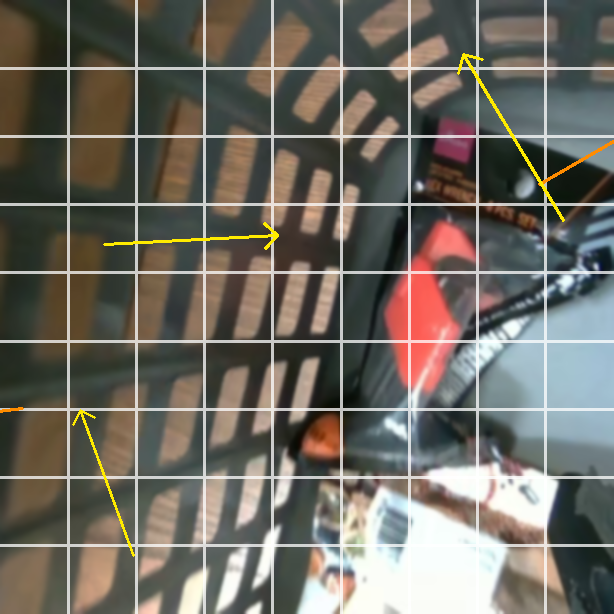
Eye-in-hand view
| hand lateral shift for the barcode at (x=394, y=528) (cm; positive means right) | 4.6 |
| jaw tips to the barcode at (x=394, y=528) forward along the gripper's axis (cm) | 8.0 |
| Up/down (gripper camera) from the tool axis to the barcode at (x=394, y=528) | down |
